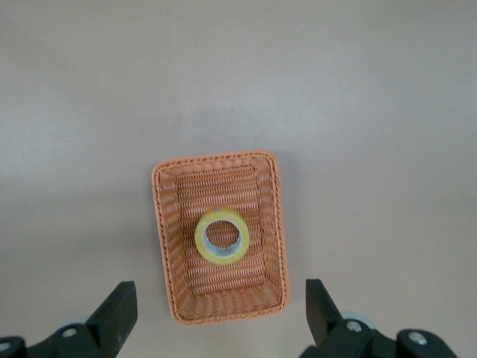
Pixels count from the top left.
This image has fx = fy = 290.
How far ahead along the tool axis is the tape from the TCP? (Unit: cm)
41.5cm

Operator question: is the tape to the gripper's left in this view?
Yep

